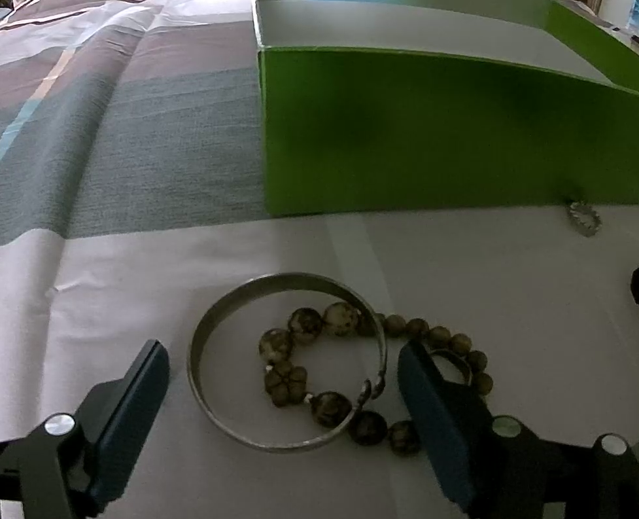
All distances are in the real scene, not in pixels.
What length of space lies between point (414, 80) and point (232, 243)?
91mm

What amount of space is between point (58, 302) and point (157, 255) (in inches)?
1.75

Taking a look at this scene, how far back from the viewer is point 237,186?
0.579ft

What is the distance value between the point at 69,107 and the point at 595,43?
15.80 inches

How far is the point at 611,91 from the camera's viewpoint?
0.129m

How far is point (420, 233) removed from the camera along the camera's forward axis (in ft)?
0.542

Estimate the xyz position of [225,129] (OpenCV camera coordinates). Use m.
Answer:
(-0.050, -0.071, 0.206)

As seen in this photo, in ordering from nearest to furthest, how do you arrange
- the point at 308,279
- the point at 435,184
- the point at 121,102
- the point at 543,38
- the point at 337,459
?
the point at 337,459
the point at 308,279
the point at 435,184
the point at 121,102
the point at 543,38

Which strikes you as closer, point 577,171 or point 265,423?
point 265,423

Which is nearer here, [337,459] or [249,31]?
[337,459]

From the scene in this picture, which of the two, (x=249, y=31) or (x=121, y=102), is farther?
(x=249, y=31)

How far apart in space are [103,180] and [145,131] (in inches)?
1.74

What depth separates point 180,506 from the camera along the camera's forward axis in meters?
0.092

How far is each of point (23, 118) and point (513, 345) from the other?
0.317m

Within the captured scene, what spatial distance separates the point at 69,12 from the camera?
0.386 meters

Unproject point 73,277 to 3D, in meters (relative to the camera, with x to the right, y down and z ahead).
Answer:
(-0.096, 0.008, 0.137)

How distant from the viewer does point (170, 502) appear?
9.3 cm

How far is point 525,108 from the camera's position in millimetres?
134

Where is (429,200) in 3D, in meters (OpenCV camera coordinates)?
(0.048, -0.025, 0.169)

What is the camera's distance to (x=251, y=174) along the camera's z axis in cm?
18.2

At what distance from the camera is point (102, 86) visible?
23.4cm

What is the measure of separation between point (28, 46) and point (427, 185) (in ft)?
1.459

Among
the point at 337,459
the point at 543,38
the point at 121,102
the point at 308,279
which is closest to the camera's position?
the point at 337,459
